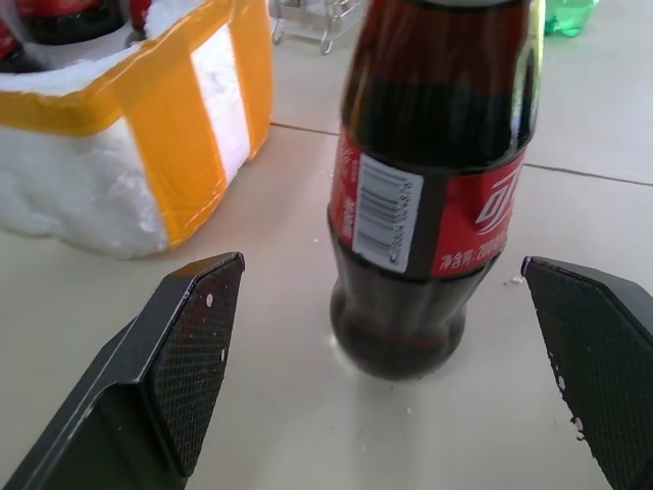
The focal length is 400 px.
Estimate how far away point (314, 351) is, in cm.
19.1
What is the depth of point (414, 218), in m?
0.10
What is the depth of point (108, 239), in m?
0.20
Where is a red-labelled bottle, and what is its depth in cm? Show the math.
Pixel: (398, 259)
Edges: (334, 171), (513, 196)
Apparent span = √((513 - 334)² + (196 - 171)²) = 181 px
True span ≈ 4.7 cm
Distance = focal length × true span / apparent span = 400 × 4.7 / 181 = 10.4 cm
